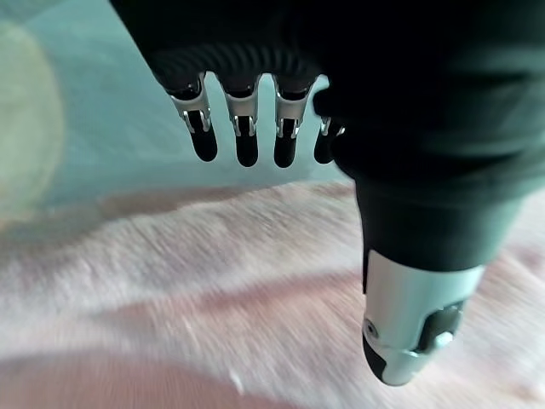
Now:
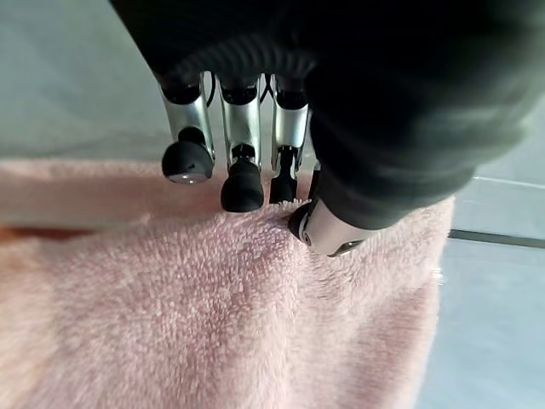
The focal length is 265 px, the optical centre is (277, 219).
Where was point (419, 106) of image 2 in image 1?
on the gripper
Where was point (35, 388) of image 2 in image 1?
out of view
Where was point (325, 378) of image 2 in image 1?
out of view
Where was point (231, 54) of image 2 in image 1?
on the gripper
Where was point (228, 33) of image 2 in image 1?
on the gripper
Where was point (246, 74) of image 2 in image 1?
on the gripper
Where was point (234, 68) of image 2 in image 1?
on the gripper
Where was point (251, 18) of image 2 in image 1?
on the gripper
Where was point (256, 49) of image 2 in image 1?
on the gripper
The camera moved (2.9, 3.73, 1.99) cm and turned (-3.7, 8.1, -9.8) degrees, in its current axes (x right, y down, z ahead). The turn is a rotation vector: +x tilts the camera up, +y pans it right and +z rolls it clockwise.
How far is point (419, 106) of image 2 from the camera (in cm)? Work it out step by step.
Same point in image 1: it moves with the camera, so can't triangulate
Depth by eye ≈ 4.6 cm
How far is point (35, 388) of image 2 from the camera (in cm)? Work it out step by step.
Same point in image 1: out of view, so can't triangulate
Depth by eye ≈ 13.7 cm
